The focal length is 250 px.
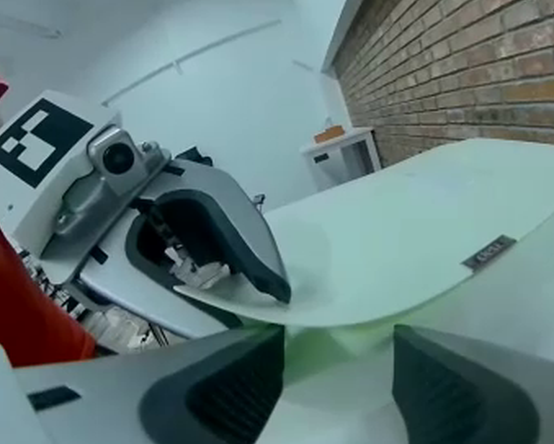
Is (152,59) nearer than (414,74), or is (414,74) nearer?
(414,74)

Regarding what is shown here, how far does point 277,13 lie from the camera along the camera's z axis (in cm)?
219.7

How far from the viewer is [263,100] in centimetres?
252.9

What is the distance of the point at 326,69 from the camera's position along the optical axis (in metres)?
2.21

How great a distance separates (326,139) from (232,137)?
1.19 meters

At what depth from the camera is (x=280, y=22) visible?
2.23m

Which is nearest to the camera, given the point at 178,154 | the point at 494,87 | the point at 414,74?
the point at 494,87

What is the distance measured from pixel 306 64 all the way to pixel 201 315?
9.319 ft

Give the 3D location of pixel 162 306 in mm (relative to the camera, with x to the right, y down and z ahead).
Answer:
(-57, 41, 119)

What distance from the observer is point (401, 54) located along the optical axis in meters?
0.87

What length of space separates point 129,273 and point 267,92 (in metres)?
2.76

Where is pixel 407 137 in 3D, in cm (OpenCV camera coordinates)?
(70.4, -46.5, 117.6)

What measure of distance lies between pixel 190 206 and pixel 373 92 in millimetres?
1678

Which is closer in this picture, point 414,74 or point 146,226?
point 146,226

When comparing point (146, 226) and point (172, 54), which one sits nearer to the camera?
point (146, 226)

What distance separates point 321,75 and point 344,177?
116.0 cm

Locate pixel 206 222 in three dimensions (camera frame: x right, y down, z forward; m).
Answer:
(-0.048, 0.001, 0.172)

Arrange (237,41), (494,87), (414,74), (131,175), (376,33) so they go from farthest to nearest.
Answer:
(237,41) > (376,33) > (414,74) > (494,87) > (131,175)

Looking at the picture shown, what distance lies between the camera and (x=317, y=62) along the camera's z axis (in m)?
2.15

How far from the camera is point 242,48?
2.37 meters

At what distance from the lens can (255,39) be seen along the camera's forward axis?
2.32m

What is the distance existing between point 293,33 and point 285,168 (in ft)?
4.95

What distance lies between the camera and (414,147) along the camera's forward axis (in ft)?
3.72
